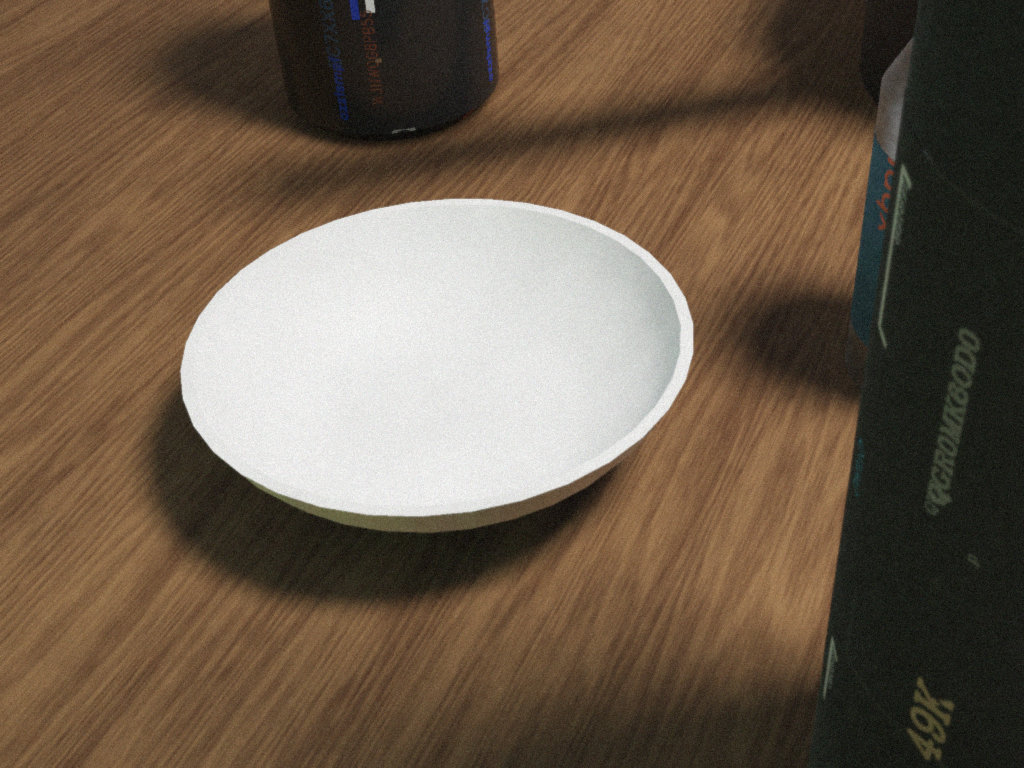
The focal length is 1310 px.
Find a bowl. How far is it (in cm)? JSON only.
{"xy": [438, 363], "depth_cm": 36.1}
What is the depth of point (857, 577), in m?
0.196
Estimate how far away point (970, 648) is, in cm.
17.3
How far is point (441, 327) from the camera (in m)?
0.371
